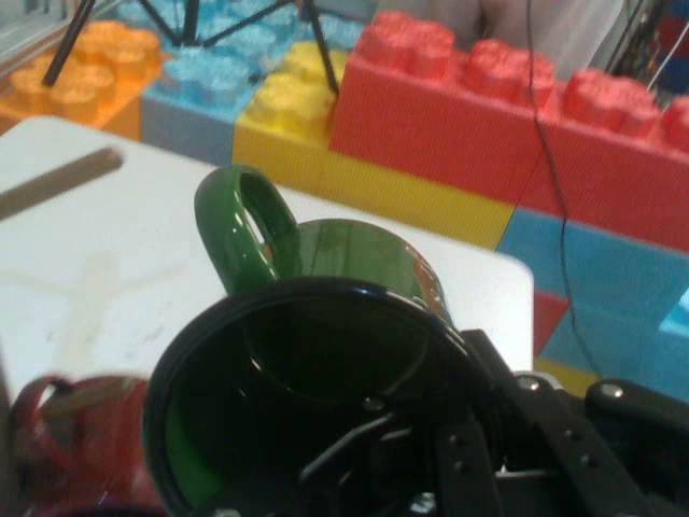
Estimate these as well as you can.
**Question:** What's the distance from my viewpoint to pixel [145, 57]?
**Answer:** 40.6 in

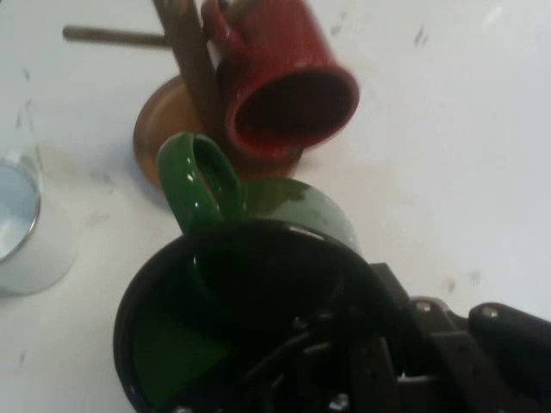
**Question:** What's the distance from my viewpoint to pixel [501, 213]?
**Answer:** 16.7 in

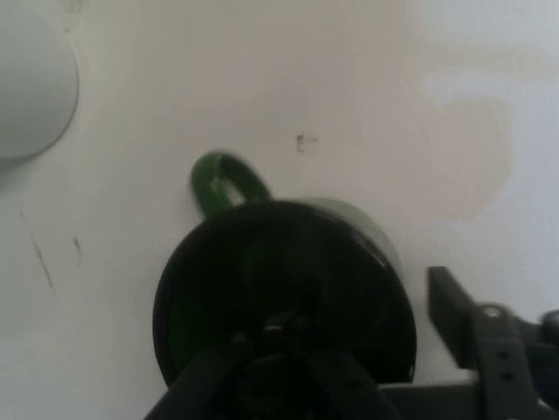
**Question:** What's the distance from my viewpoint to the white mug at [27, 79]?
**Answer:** 9.6 in

